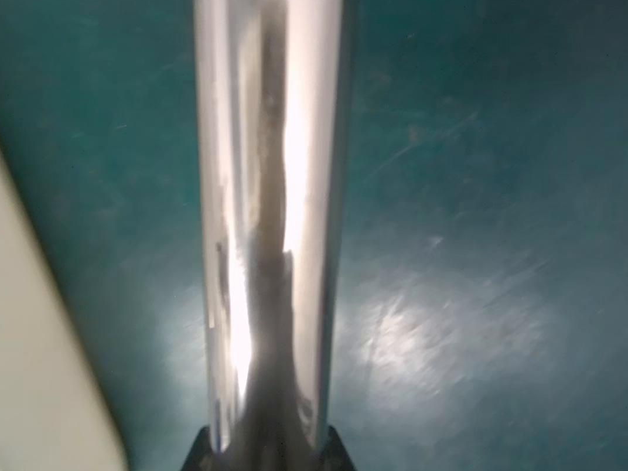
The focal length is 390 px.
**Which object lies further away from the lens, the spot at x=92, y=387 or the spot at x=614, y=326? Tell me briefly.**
The spot at x=92, y=387.

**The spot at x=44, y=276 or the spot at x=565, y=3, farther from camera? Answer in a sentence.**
The spot at x=44, y=276 is farther.

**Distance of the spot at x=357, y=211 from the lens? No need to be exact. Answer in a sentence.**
I'd say 19 cm.

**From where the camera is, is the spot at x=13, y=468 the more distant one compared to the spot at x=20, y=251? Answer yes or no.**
no

